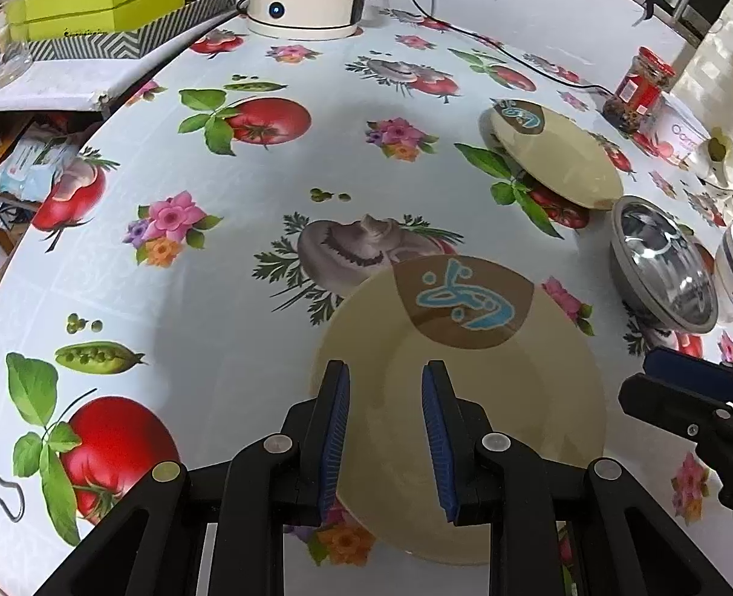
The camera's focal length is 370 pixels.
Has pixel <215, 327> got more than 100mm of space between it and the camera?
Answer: Yes.
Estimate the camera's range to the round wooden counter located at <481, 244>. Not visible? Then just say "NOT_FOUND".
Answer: NOT_FOUND
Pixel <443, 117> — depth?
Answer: 302mm.
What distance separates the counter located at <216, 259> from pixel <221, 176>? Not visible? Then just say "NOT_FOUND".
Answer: 66mm.
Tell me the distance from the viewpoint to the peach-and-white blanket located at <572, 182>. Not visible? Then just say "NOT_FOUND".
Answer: NOT_FOUND
